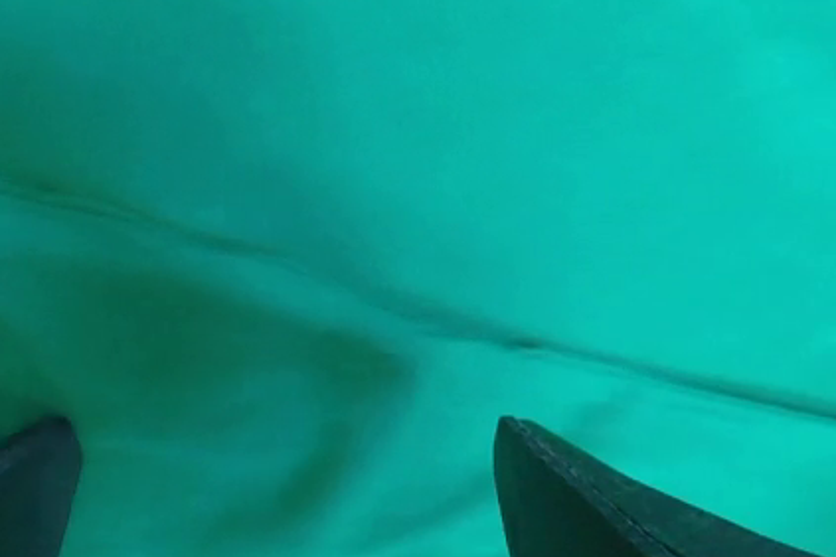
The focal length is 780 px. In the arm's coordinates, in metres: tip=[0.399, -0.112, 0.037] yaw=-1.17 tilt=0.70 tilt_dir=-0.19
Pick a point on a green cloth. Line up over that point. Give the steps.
Green cloth: pixel (279, 174)
Spot straight below the gripper: (243, 394)
Gap right in the picture: about 0.008 m
Gap up in the picture: about 0.047 m
Picture right, in the arm's axes = (cos(yaw), sin(yaw)) = (cos(-1.17), sin(-1.17)) = (0.390, -0.921)
Picture up, in the arm's axes = (-sin(yaw), cos(yaw)) = (0.921, 0.390)
Move = gap right * picture right + gap up * picture up = 0.008 * (0.390, -0.921) + 0.047 * (0.921, 0.390) = (0.046, 0.011) m
Goal = tip + move = (0.399, -0.112) + (0.046, 0.011) = (0.445, -0.101) m
Distance to move = sqrt(0.046^2 + 0.011^2) = 0.047 m
Lined up before the move (within 0.02 m)? 0.047 >= 0.02, so no
